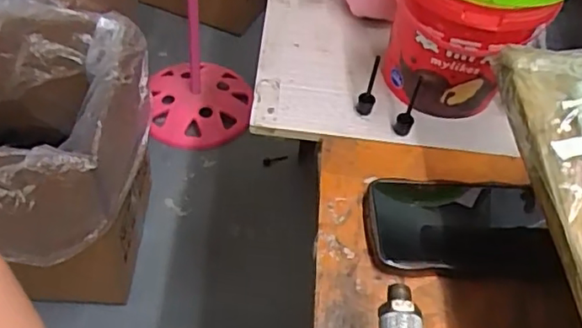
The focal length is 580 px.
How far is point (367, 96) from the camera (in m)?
0.50
